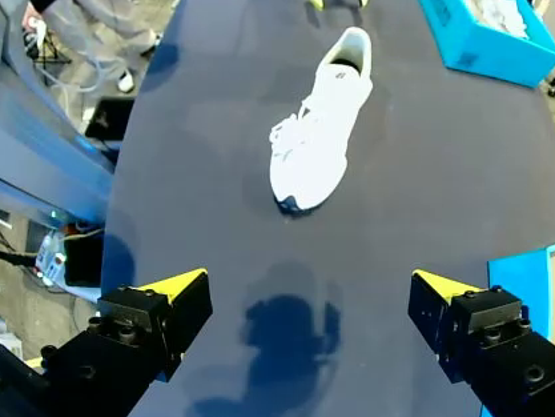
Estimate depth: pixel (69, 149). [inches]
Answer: Estimated at 23 inches.
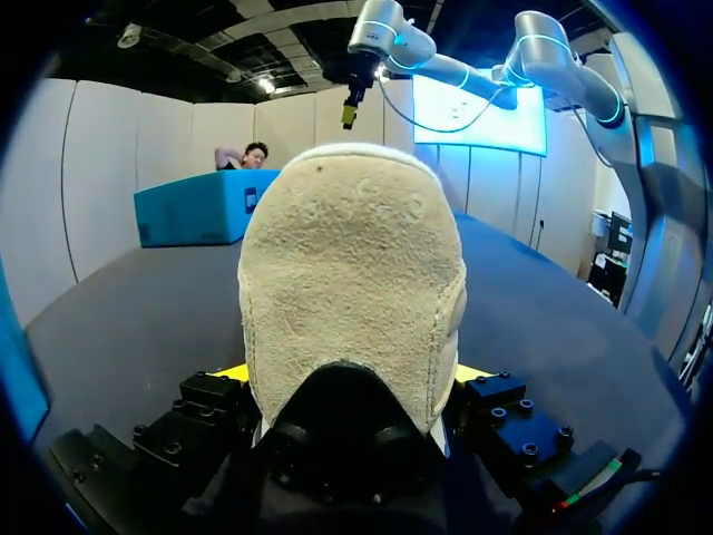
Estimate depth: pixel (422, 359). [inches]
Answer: Estimated at 2 inches.
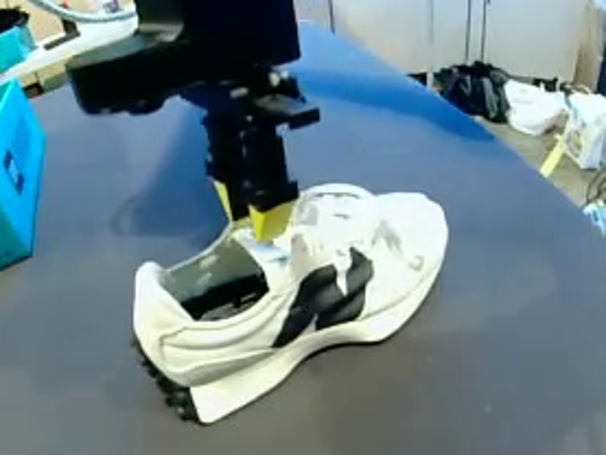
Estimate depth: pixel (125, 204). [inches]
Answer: Estimated at 22 inches.
